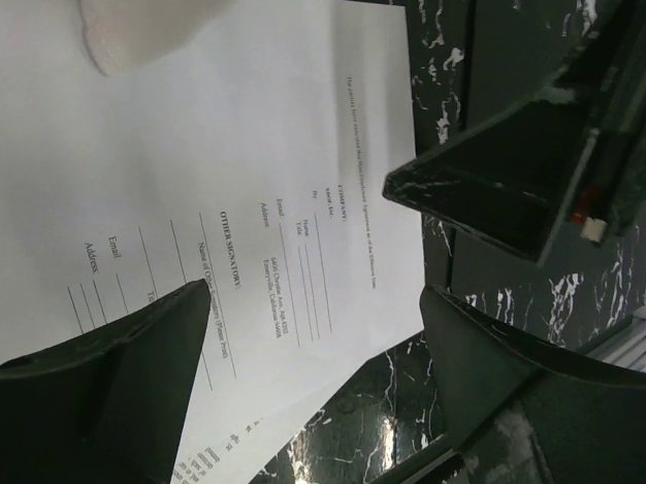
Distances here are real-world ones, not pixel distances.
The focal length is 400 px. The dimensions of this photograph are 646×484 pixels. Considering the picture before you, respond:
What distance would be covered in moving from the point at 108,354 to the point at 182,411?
1.89 inches

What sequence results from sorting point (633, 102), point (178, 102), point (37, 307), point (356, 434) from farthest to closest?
1. point (356, 434)
2. point (178, 102)
3. point (37, 307)
4. point (633, 102)

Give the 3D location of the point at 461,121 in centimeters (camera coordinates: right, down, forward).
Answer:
(9.8, -8.5, 28.2)

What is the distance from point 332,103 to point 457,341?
150 mm

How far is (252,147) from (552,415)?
16.4 centimetres

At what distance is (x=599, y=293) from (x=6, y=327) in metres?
0.556

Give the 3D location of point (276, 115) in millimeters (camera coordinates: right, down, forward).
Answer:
(-23, -63, 199)

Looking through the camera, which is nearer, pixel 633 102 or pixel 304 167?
pixel 633 102

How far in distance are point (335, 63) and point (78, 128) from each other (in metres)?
0.130

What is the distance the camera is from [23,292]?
14.7 cm

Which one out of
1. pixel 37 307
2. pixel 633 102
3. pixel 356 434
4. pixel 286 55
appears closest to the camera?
pixel 633 102

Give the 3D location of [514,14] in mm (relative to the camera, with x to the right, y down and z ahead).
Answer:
(145, -173, 303)

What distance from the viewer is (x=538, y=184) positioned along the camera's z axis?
15.8 centimetres

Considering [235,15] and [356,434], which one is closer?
[235,15]

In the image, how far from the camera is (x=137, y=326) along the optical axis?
0.320 ft

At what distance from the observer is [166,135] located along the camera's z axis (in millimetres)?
170

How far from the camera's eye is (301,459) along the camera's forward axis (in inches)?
9.37

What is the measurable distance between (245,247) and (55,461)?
13.7 centimetres

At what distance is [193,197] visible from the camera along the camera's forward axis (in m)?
0.180

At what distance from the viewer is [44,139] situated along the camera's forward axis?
5.72 inches

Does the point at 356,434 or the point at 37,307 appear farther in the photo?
the point at 356,434

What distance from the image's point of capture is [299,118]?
20.7cm

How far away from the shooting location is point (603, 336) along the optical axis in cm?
52.8
